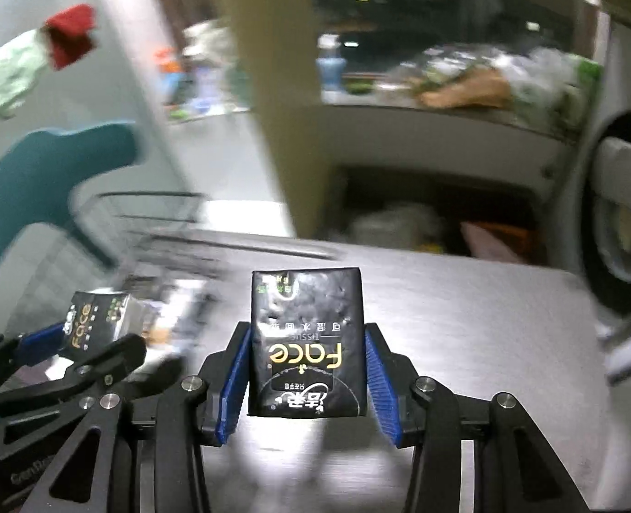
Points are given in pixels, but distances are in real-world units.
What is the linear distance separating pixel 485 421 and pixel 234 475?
0.747 feet

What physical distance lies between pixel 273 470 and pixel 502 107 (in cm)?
87.8

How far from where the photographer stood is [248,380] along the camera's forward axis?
4.05 inches

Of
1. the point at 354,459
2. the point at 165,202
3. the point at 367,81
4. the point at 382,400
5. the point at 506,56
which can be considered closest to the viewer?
the point at 382,400

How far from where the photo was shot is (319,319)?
114 millimetres

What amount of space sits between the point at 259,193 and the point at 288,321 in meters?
0.97

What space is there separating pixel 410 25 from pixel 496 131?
0.39 m

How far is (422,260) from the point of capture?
11.71 inches

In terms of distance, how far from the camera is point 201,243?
0.36 m

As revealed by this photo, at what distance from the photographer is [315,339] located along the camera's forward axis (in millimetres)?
111

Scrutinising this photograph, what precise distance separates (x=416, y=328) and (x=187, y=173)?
104.6 cm

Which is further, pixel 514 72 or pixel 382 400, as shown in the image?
pixel 514 72

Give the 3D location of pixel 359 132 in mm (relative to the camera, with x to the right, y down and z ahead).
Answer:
(125, -347, 740)

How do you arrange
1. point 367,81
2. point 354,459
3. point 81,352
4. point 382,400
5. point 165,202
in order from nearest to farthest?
point 382,400
point 81,352
point 354,459
point 367,81
point 165,202

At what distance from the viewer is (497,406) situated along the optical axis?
2.51 inches

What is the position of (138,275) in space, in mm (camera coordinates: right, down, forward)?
(-231, 26, 318)

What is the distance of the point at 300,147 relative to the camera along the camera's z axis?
53.9 cm

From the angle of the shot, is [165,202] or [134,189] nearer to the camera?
[134,189]

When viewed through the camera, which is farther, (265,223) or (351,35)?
(265,223)

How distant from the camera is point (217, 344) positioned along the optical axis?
27.2 cm

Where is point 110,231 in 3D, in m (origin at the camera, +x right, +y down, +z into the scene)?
(-0.637, -0.078, 0.714)

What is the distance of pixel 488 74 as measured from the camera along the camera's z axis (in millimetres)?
557

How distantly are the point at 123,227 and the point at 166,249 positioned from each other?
0.57 m
